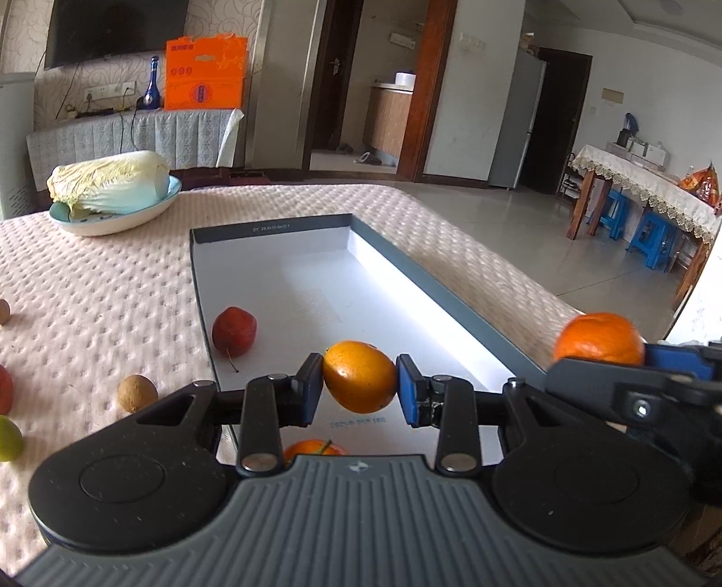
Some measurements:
Checking the red fruit @ (233, 332) against the smooth yellow-orange fruit @ (361, 377), the one with less depth is the smooth yellow-orange fruit.
The range from the camera to the napa cabbage @ (108, 183) is 0.323 m.
Between the red fruit @ (233, 332) and the smooth yellow-orange fruit @ (361, 377), the distance is 0.107 m.
Of the spot at pixel (580, 103) and the worktop @ (99, 289), the one with the larger depth is the spot at pixel (580, 103).
From the look of it, the pale bowl @ (113, 224) is 0.310 m from the camera.
From the viewpoint of this photo, the small brown fruit @ (136, 393) is 0.152 m away.
